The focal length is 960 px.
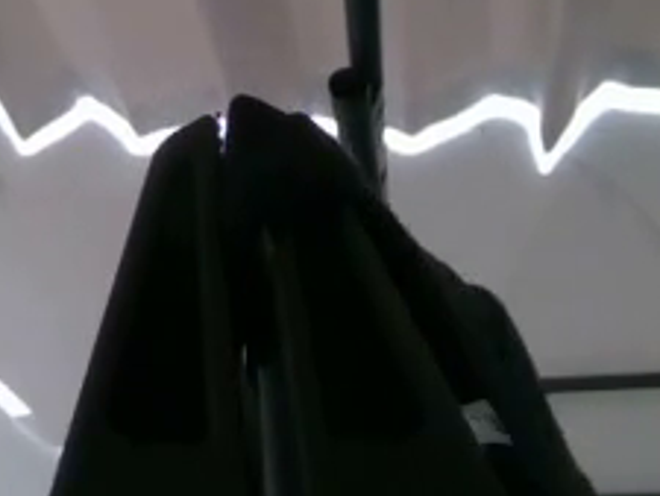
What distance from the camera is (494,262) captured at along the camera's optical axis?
1.32m

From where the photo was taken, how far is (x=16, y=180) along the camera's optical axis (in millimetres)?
1415

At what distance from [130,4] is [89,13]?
5.9 centimetres

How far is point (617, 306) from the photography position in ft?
4.22

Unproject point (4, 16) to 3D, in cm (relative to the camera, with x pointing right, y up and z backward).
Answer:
(-42.5, 30.3, -118.7)

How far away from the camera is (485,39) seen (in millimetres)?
1296

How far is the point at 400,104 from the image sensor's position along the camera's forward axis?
1.37 metres

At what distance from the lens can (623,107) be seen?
1400 millimetres

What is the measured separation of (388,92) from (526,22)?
20.4cm

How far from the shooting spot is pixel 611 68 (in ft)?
4.49

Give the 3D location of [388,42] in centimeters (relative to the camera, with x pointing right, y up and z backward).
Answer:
(7.2, 26.7, -126.4)

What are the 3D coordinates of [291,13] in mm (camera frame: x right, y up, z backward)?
(-51, 304, -1236)

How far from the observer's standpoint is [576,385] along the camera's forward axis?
123.9cm

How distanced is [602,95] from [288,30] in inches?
17.60

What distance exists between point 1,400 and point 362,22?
3.085 feet

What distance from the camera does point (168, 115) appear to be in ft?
4.45
